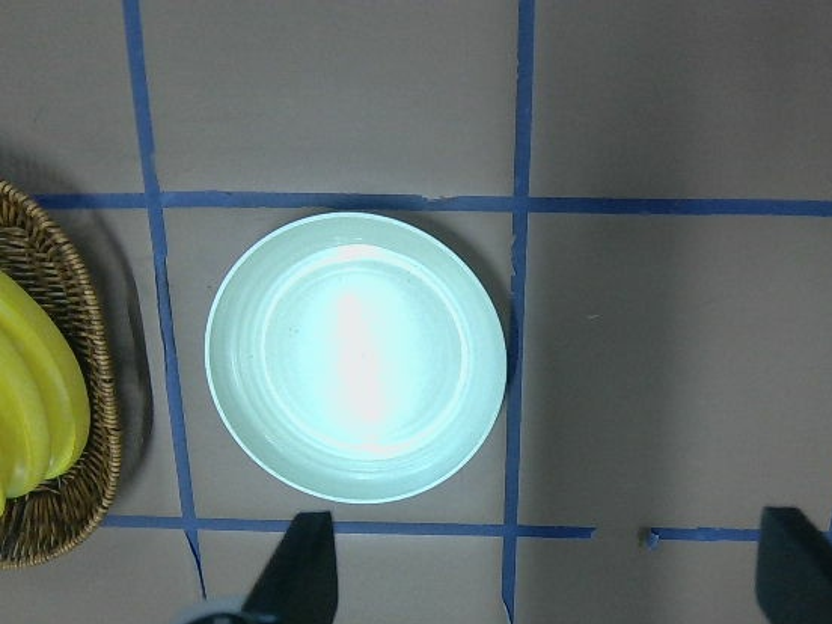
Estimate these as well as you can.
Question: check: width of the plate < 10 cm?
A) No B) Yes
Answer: A)

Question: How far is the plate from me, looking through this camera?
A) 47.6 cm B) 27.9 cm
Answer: A)

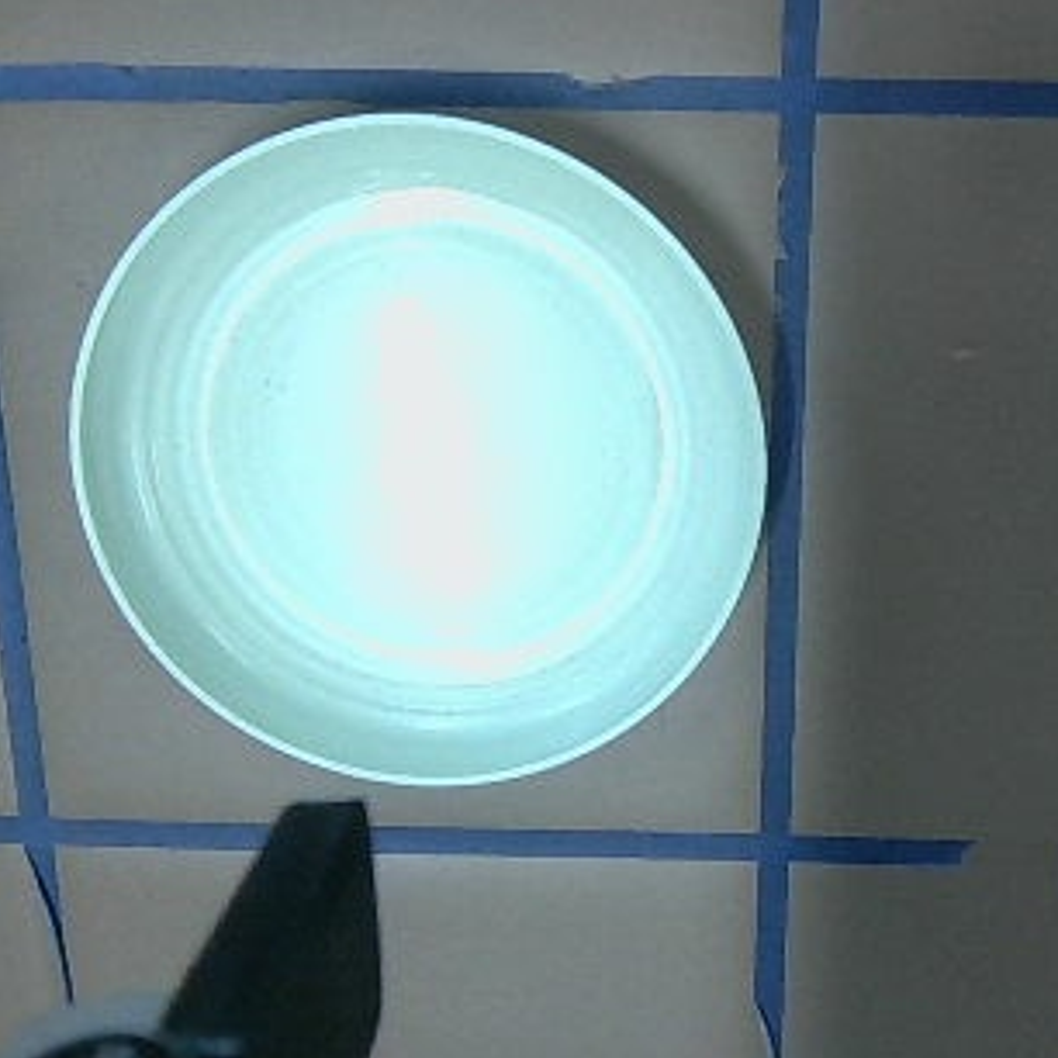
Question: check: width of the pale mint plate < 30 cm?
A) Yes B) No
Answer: A)

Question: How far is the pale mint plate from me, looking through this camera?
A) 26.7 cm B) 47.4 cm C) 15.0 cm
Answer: B)

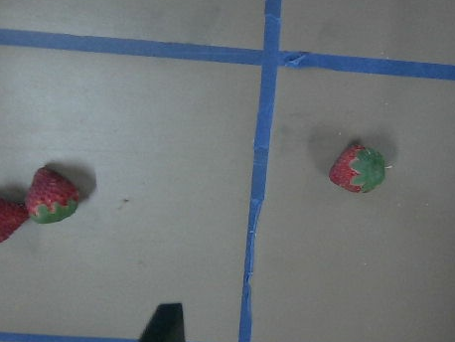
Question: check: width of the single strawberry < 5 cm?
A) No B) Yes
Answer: B)

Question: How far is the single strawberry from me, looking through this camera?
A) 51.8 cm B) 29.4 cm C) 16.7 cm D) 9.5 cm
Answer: B)

